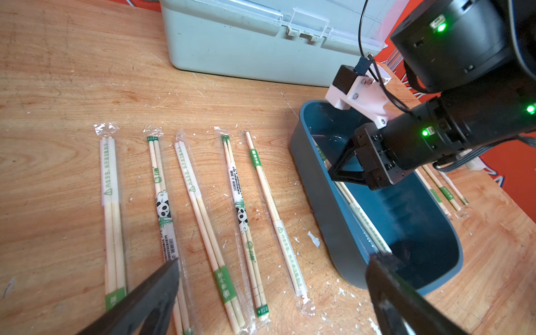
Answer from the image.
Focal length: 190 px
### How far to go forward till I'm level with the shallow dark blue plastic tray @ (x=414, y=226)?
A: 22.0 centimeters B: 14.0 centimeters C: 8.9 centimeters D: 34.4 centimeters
B: 14.0 centimeters

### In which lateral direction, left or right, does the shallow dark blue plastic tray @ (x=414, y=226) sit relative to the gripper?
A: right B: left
A: right

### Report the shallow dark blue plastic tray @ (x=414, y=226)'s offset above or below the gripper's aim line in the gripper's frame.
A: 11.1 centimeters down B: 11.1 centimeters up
A: 11.1 centimeters down

